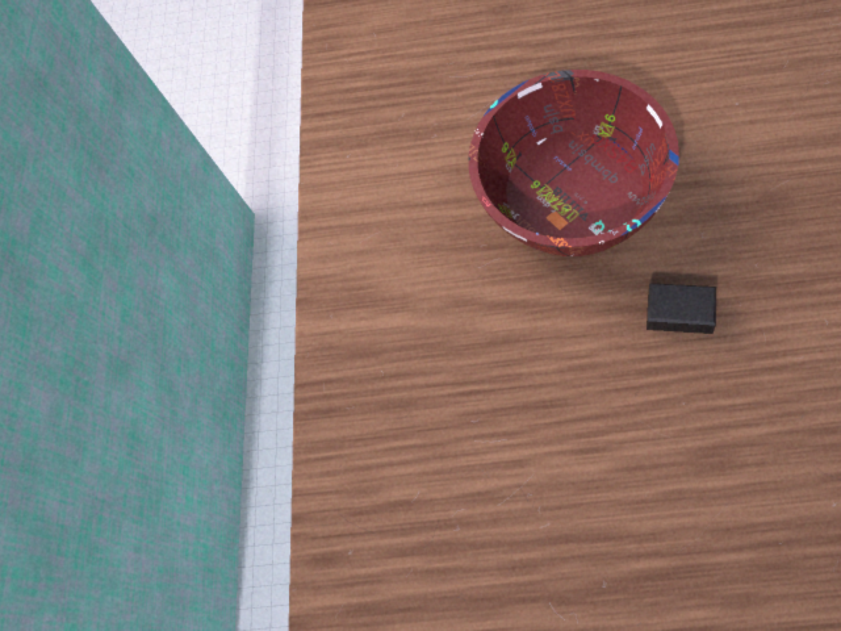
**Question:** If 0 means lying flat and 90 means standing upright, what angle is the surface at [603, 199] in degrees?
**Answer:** 0 degrees

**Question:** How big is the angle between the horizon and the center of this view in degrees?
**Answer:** 64 degrees

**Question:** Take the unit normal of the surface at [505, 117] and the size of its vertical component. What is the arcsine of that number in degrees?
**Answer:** 15 degrees

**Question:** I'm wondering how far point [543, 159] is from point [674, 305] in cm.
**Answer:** 12 centimeters

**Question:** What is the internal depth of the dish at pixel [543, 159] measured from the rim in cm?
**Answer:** 3 centimeters

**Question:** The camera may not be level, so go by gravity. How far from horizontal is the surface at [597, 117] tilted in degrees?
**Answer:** 66 degrees

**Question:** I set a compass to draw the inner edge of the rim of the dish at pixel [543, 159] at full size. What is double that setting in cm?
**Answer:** 10 centimeters

